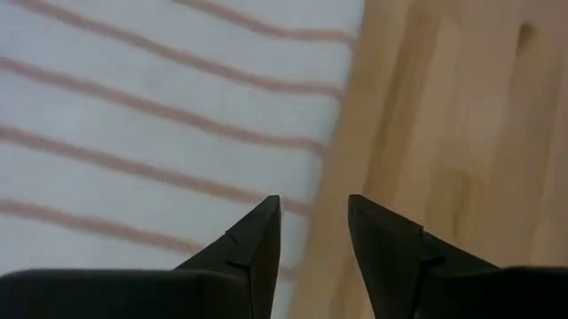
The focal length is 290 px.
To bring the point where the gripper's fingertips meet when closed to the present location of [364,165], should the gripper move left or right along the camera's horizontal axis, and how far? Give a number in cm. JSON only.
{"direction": "right", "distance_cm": 3.7}

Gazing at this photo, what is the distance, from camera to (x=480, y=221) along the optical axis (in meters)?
0.192

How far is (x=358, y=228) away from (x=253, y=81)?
104 millimetres

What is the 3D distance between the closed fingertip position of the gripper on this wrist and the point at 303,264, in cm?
6.4

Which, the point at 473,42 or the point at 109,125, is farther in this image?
the point at 473,42

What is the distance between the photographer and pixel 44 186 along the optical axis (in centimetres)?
13.4

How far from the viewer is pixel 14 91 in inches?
5.27

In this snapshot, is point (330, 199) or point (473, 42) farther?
point (473, 42)

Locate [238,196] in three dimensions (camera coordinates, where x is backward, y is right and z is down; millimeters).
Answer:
(-155, -26, 18)

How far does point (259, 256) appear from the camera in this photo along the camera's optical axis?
0.225ft

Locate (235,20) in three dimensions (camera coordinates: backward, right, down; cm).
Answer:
(-16.2, -2.9, -8.0)

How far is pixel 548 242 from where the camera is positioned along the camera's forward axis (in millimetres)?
205

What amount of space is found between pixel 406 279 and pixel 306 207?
0.328 ft

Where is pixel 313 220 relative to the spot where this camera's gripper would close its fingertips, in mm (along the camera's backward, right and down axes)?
(-55, 6, 14)

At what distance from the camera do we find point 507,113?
0.674 feet

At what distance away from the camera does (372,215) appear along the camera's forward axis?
3.36 inches

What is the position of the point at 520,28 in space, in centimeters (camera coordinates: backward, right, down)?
(-21.5, 17.7, -10.1)

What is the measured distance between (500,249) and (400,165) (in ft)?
0.312

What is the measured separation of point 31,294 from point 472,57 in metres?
0.251

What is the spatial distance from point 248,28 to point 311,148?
77mm

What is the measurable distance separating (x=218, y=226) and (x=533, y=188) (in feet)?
0.730

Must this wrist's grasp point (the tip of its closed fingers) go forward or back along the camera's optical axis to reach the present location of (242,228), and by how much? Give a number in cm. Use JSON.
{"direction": "back", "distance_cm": 3.2}

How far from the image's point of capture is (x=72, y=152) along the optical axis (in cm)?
13.8

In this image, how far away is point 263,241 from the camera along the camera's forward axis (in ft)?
0.235

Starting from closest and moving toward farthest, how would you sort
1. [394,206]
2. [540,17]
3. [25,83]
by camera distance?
[25,83] < [394,206] < [540,17]

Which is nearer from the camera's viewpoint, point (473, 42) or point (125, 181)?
point (125, 181)

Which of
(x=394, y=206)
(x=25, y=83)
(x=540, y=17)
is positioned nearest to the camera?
(x=25, y=83)
